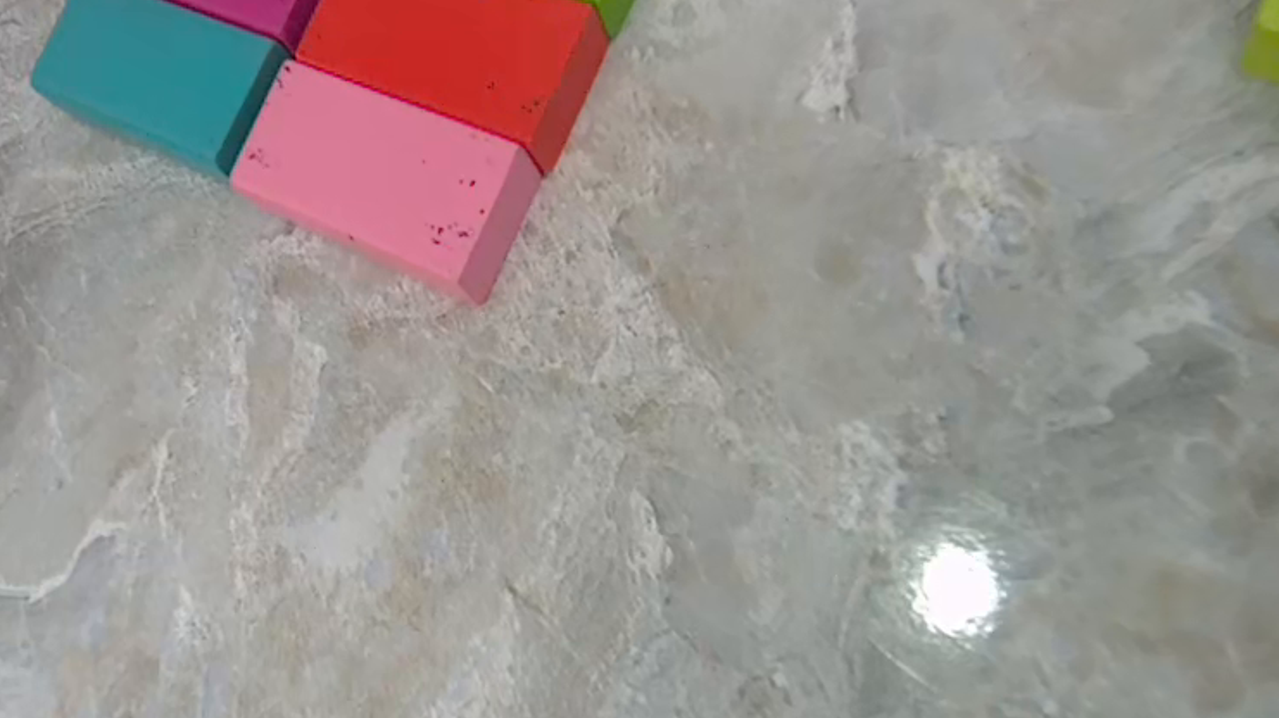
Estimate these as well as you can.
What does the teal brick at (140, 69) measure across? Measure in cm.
3.0 cm
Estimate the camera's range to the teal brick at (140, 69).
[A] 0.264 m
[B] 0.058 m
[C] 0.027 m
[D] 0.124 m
A
